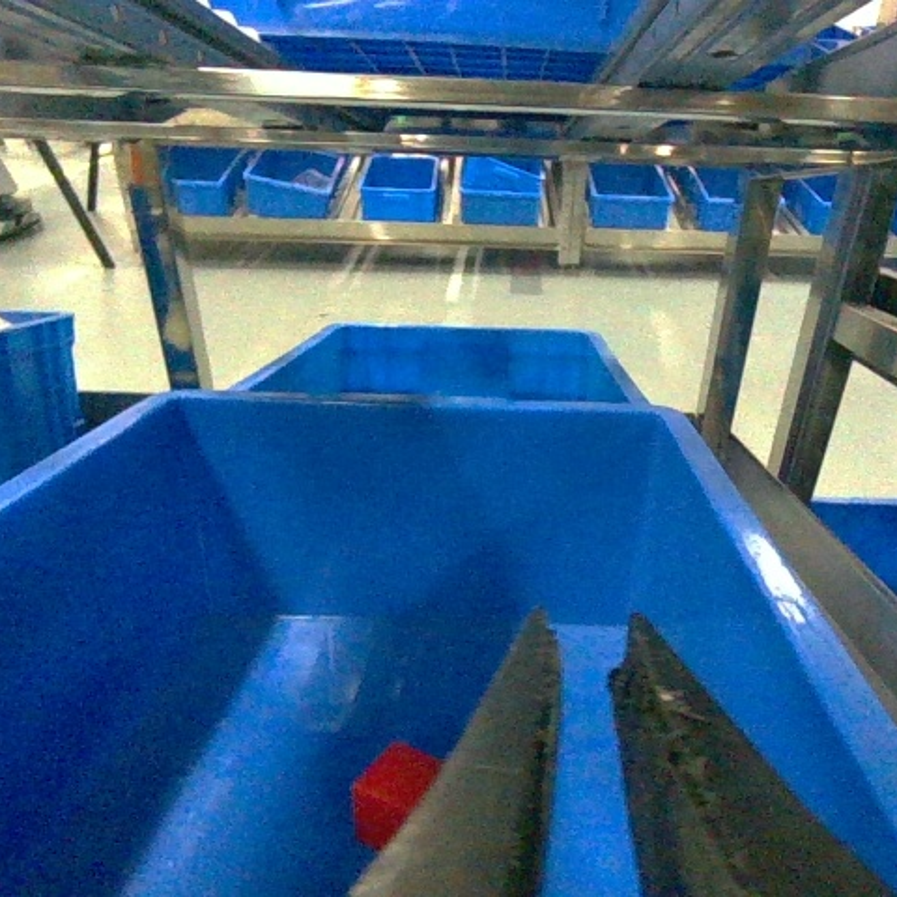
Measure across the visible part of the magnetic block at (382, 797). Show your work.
True size ≈ 4.9 cm
Edges: (355, 834), (417, 750)
Apparent size = √((417 - 355)² + (834 - 750)²) = 104 px
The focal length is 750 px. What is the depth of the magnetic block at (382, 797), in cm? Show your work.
Distance = focal length × true size / apparent size = 750 × 4.9 / 104 = 35.3 cm
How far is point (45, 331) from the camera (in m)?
0.863
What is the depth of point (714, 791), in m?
0.070
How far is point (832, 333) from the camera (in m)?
0.841
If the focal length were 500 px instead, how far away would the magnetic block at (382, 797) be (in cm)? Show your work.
Distance = focal length × true size / apparent size = 500 × 4.9 / 104 = 23.6 cm
